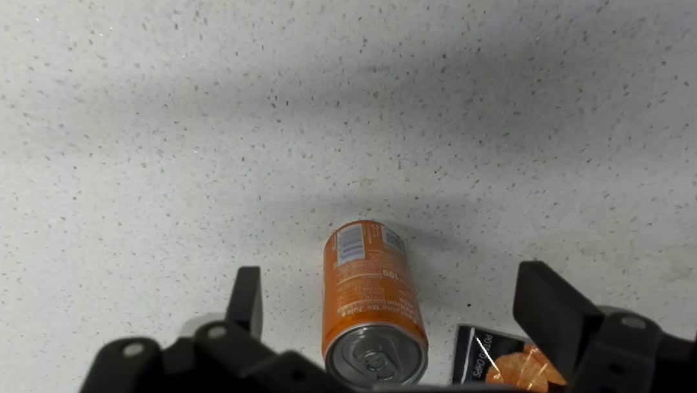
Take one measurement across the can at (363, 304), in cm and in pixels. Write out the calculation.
Real size: about 5.2 cm
Endpoints: (323, 304), (418, 304)
Apparent size = 418 - 323 = 95 px
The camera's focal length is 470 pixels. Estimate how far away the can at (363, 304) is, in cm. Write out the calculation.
Distance = focal length * real size / apparent size = 470 * 5.2 / 95 = 25.7 cm
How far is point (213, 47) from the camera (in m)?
0.267
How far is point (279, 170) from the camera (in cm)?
30.5
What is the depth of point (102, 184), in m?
0.314
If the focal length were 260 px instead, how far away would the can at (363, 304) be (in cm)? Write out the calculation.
Distance = focal length * real size / apparent size = 260 * 5.2 / 95 = 14.2 cm
